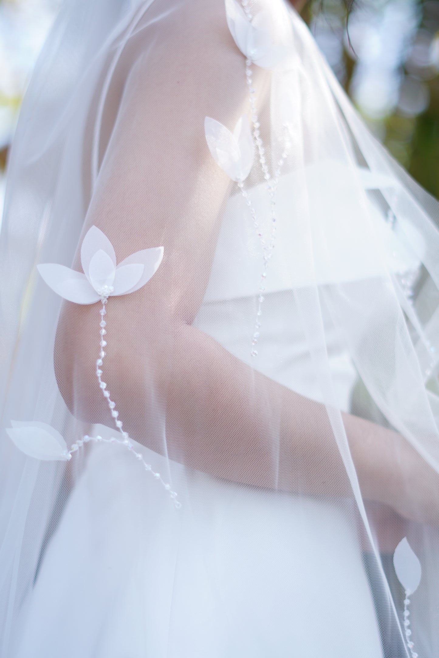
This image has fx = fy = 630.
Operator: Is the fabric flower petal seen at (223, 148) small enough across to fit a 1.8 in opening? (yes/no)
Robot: Yes.
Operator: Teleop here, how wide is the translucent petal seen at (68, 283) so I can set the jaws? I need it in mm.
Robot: I'd put it at 19 mm.
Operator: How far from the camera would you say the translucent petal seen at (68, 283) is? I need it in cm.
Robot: It's 41.0 cm away.
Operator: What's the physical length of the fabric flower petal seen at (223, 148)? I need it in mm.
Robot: I make the fabric flower petal seen at (223, 148) about 49 mm.
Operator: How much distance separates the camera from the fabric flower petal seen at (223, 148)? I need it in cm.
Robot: Its depth is about 43.5 cm.
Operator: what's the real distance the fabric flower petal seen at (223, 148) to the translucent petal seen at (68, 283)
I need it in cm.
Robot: My estimate is 14.0 cm.
